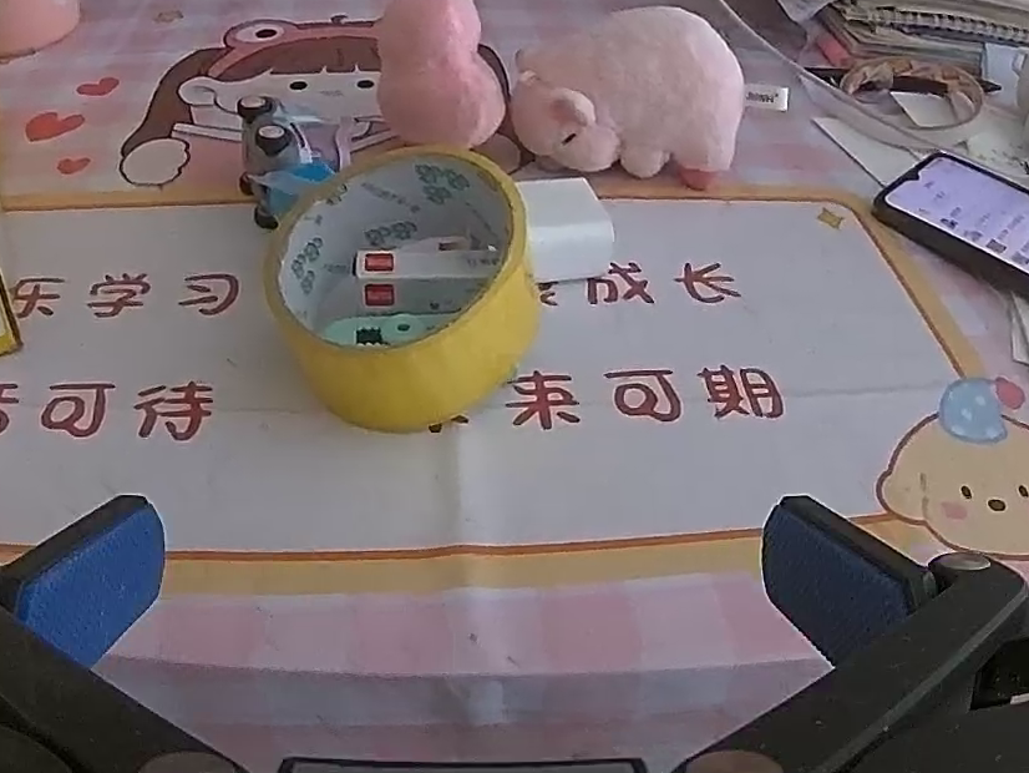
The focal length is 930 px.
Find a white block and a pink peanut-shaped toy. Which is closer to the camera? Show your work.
White block: pixel (571, 226), depth ≈ 35.3 cm
Pink peanut-shaped toy: pixel (440, 61), depth ≈ 39.1 cm
Comparison: 35.3 < 39.1
Closer: white block
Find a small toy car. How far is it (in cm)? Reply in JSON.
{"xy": [269, 148], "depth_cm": 36.2}
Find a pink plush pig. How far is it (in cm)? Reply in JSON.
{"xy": [637, 92], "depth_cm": 38.9}
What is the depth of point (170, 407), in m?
0.30
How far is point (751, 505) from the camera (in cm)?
27.4
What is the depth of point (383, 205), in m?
0.32
